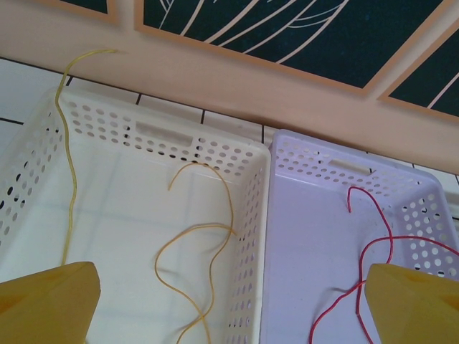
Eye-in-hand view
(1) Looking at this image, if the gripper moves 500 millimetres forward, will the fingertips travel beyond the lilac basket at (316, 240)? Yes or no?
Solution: yes
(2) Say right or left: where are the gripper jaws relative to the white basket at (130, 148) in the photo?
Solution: right
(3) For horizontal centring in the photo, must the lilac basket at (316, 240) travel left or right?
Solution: left
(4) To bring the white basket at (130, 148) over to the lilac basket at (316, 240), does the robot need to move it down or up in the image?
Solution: down
